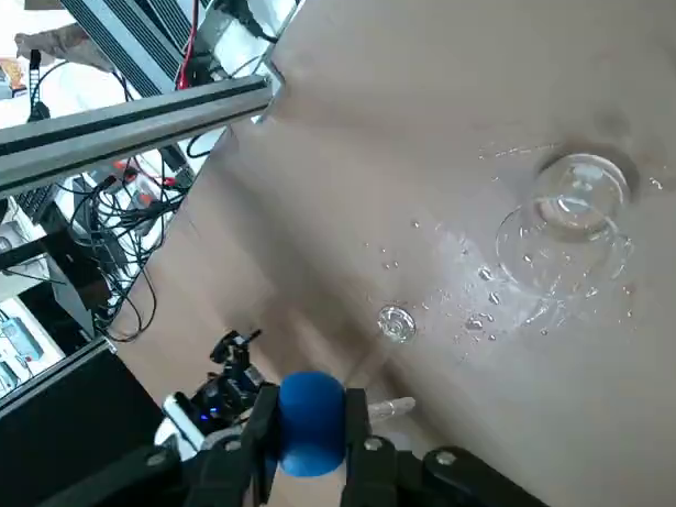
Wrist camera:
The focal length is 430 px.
Identify whichever of the pipette near <312, 421> and the spot at pixel <455, 478> lies farther from the camera. -> pipette near <312, 421>
Identify whichever of the spot at pixel <329, 332> and the spot at pixel <572, 177> lies farther from the camera. -> spot at pixel <329, 332>
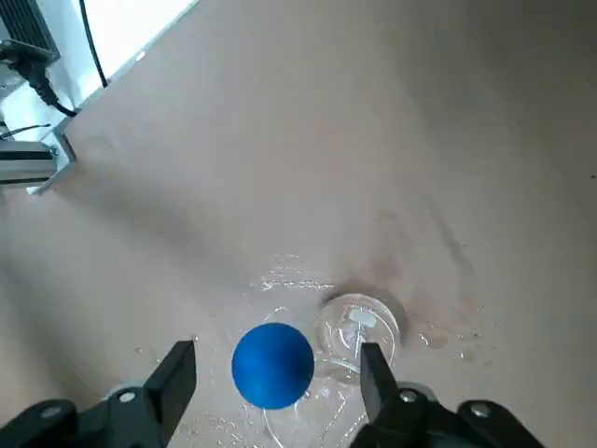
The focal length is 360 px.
Identify whichever of the spot at pixel <35, 255> and the spot at pixel <174, 257> lies farther from the camera. -> spot at pixel <35, 255>
Identify whichever of the spot at pixel <140, 243> and the spot at pixel <413, 257> lies farther from the camera. -> spot at pixel <140, 243>
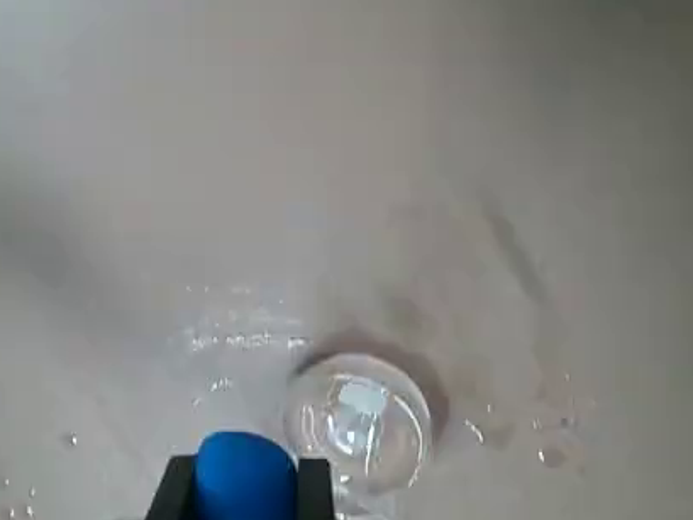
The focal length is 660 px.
Identify whichever of the pipette near <241, 515> and the spot at pixel <582, 417> lies farther from the camera. -> spot at pixel <582, 417>
